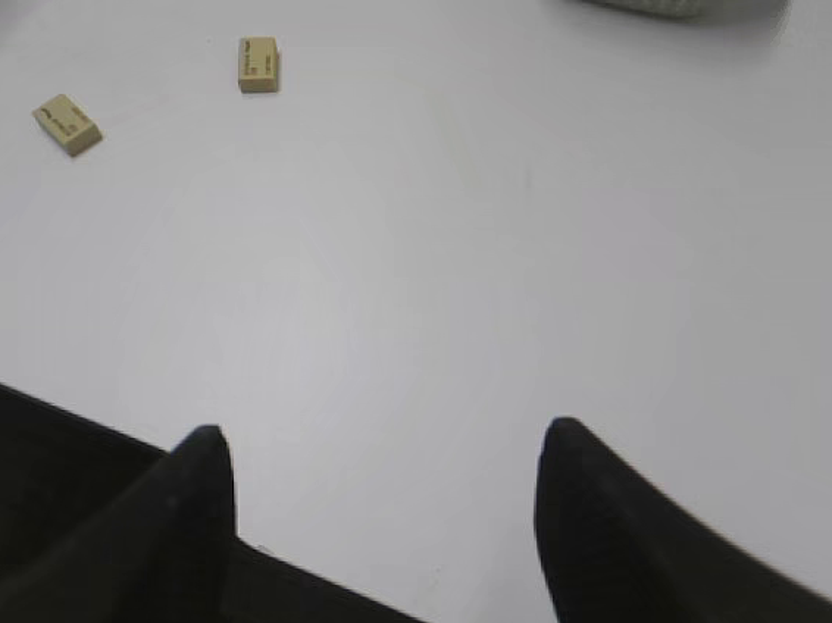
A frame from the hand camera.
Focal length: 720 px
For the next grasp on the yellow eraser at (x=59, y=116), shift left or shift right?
left
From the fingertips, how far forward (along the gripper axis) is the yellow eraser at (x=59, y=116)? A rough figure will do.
around 32 cm
